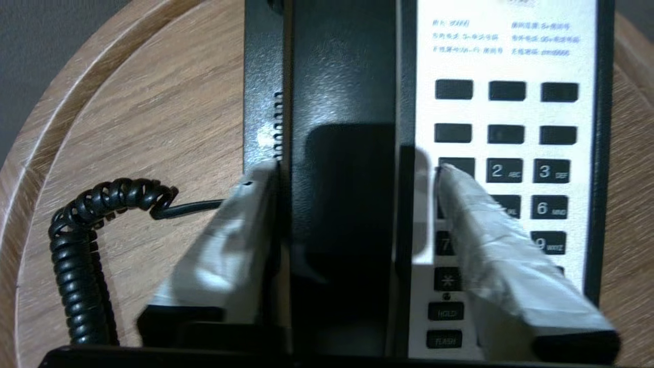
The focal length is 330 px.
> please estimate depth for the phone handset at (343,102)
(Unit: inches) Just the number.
3.4
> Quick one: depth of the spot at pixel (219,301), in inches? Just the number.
2.4
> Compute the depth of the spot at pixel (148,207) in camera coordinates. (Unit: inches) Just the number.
6.5
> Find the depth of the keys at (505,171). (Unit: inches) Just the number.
5.2
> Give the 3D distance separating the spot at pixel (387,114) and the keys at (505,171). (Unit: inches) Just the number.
2.8
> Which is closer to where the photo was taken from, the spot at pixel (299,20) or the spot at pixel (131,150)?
spot at pixel (299,20)
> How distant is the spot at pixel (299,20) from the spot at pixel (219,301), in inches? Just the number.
3.2
